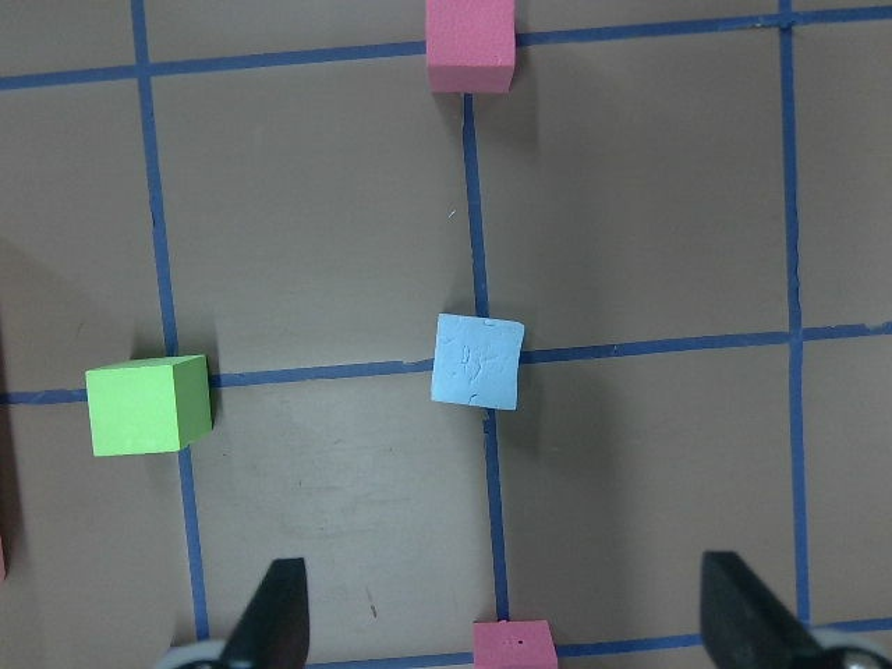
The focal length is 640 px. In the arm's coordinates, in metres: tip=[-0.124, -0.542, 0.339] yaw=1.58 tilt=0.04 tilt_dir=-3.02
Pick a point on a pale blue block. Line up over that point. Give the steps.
Pale blue block: at (478, 349)
Going straight down, the gripper lands at: (469, 389)
Gap right in the image ≈ 0.007 m
Gap up in the image ≈ 0.028 m
Image right, in the arm's axes = (cos(yaw), sin(yaw)) = (cos(1.58), sin(1.58)) = (-0.009, 1.000)
Image up, in the arm's axes = (-sin(yaw), cos(yaw)) = (-1.000, -0.009)
Move = gap right * image right + gap up * image up = 0.007 * (-0.009, 1.000) + 0.028 * (-1.000, -0.009) = (-0.028, 0.007) m
Target = tip + move = (-0.124, -0.542) + (-0.028, 0.007) = (-0.152, -0.535) m
Distance to move = sqrt((-0.028)^2 + 0.007^2) = 0.029 m
Lined up before the move (within 0.02 m)? 0.029 >= 0.02, so no
